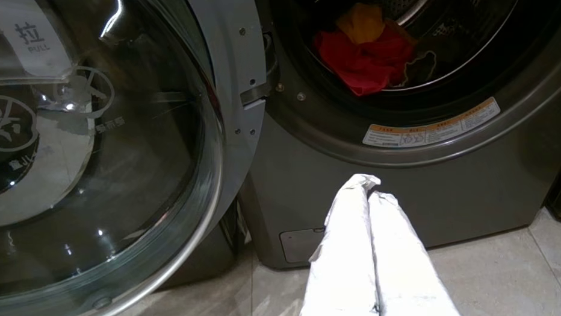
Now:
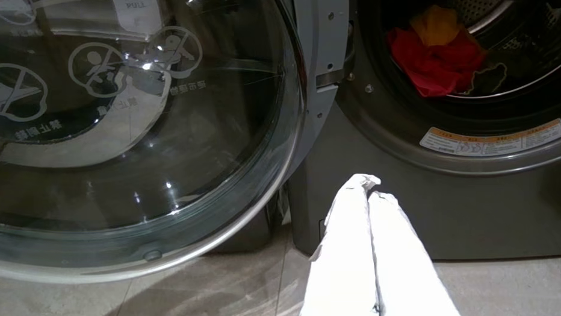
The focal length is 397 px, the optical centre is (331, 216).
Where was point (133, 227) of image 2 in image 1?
[79, 277]
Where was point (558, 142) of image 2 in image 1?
[495, 119]
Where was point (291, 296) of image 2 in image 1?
[264, 314]
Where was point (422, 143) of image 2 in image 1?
[365, 141]
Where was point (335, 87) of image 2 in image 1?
[263, 102]
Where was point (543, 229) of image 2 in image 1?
[499, 205]
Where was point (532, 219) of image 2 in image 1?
[486, 197]
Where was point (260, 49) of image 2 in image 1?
[175, 75]
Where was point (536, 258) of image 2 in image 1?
[498, 233]
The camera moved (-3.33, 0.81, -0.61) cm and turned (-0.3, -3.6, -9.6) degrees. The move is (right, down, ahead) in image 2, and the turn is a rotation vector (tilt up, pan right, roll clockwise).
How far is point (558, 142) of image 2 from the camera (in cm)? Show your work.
Same point in image 1: (495, 119)
Lens distortion: small
With the camera's turn undone = (495, 119) rotated by (0.3, 3.6, 9.6) degrees = (540, 146)
Disparity in x = 540 - 558 = -18 px
Pixels from centre = 540 - 331 = 209 px
Depth = (focal length * move right - pixels from centre * move ahead) / disparity = (397 * (-3.33) - 209 * (-0.61)) / (-18) = (-1322.01 - (-127.49)) / (-18) = -1194.52 / (-18) = 66.4 cm
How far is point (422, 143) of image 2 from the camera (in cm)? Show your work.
Same point in image 1: (365, 141)
Lens distortion: small
With the camera's turn undone = (365, 141) rotated by (0.3, 3.6, 9.6) degrees = (403, 147)
Disparity in x = 403 - 422 = -19 px
Pixels from centre = 403 - 331 = 72 px
Depth = (focal length * move right - pixels from centre * move ahead) / disparity = (397 * (-3.33) - 72 * (-0.61)) / (-19) = (-1322.01 - (-43.92)) / (-19) = -1278.09 / (-19) = 67.3 cm
